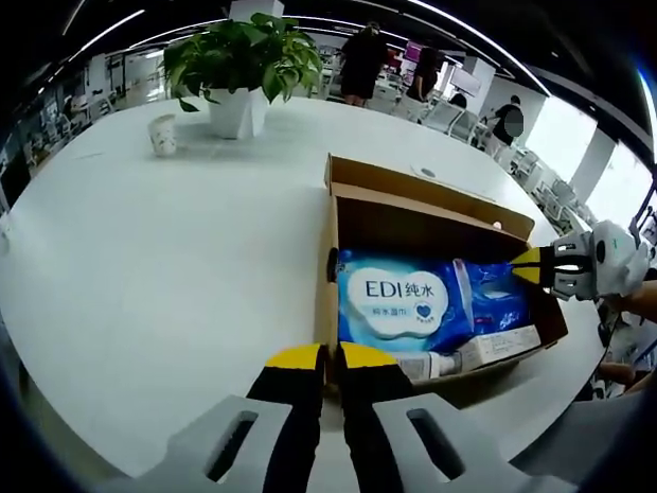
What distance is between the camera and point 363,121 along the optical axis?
713 mm

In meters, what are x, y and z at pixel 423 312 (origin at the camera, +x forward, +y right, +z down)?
(0.199, 0.093, 0.065)

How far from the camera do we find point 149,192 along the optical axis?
286 mm

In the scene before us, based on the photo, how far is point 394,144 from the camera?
1.945 ft

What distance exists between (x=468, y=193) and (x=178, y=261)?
625 mm

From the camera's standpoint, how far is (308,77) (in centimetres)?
41.0

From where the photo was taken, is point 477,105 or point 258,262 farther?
point 477,105

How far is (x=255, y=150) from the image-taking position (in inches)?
16.54

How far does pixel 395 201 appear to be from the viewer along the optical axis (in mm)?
318

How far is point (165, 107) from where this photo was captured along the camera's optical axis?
0.65 m

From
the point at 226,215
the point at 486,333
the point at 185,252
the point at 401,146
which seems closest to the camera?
the point at 486,333

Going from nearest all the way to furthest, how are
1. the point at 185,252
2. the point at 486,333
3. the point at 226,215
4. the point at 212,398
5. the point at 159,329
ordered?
the point at 212,398
the point at 159,329
the point at 486,333
the point at 185,252
the point at 226,215

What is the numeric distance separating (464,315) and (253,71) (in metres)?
0.51

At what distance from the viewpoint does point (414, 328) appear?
0.19 m

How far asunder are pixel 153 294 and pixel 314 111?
2.450ft

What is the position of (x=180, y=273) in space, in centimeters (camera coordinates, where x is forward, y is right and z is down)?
(21.1, -16.7, 3.0)

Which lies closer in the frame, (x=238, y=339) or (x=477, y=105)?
(x=238, y=339)

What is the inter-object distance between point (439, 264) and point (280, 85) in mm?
381

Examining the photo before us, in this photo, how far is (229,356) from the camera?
0.17m

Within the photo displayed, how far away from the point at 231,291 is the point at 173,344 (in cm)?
8.6

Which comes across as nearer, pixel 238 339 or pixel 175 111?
pixel 238 339

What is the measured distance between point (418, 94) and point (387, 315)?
9.492 feet

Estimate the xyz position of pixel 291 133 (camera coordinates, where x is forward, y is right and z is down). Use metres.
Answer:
(0.510, -0.094, -0.287)
